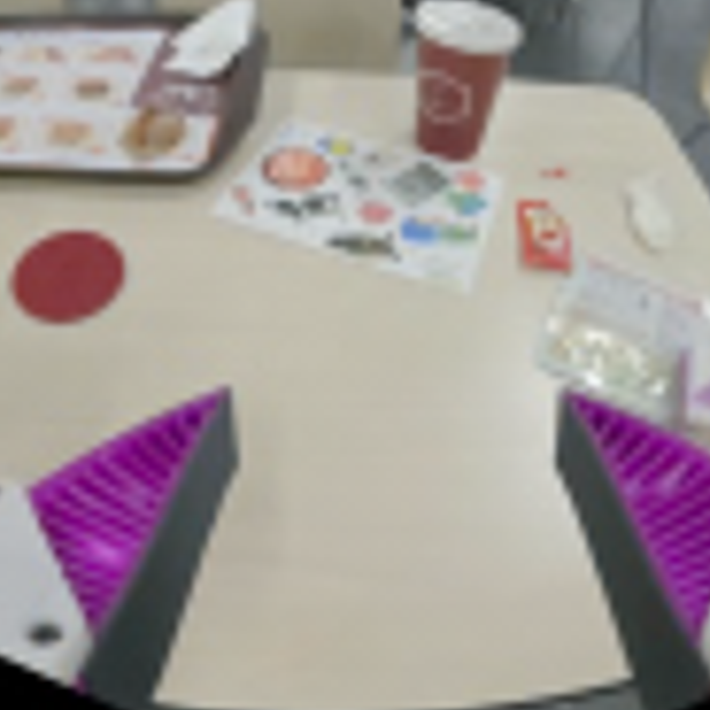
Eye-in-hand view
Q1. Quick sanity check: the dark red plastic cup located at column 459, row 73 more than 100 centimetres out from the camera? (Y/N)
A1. N

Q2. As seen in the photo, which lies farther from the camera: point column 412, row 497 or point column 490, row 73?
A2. point column 490, row 73

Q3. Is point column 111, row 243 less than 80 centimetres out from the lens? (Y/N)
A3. Y

